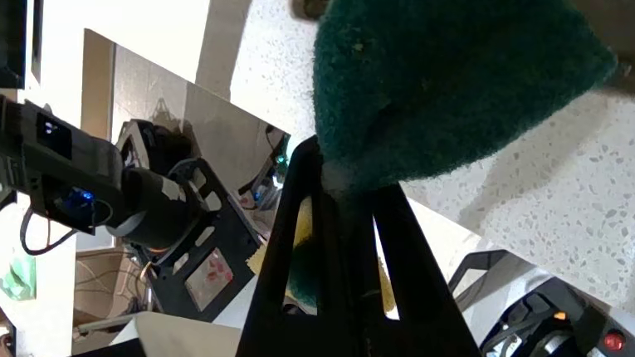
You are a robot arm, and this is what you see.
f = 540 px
The z-distance from the camera to the point at x=227, y=144 is 2.249 m.
The depth at the point at x=541, y=193 is 0.298 m.
The range from the camera to the point at x=262, y=46 is 0.515 m.
From the viewpoint, the point at x=238, y=61 is farther than the point at x=603, y=205 by approximately 0.281 m.
In this photo, of the point at x=232, y=30 and the point at x=598, y=354, the more distant one is the point at x=598, y=354.
